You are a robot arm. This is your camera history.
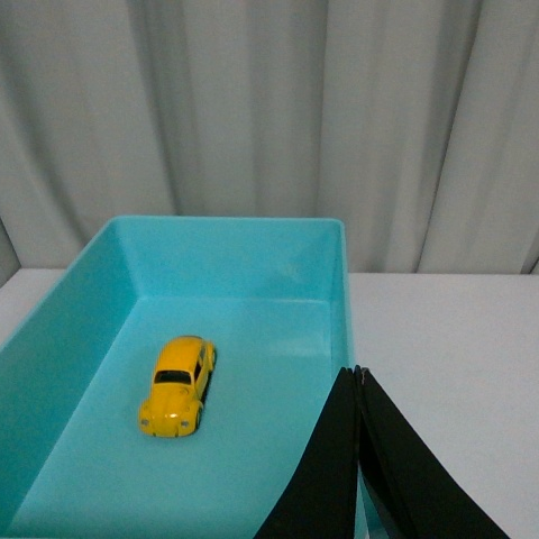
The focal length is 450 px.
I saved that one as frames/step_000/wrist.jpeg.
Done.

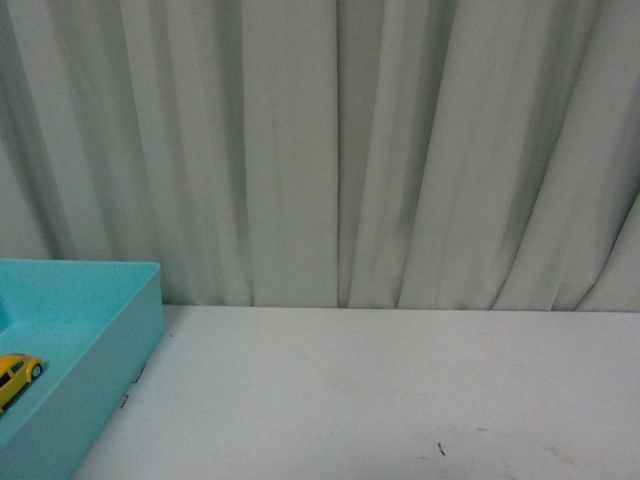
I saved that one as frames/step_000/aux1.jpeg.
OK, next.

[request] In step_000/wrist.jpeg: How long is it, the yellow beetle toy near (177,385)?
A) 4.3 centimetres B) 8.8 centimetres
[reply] B
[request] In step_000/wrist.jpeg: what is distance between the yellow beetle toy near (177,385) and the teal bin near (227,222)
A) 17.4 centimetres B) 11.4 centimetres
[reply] A
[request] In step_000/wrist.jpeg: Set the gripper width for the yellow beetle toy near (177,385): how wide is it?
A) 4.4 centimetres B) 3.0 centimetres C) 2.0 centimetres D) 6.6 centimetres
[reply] A
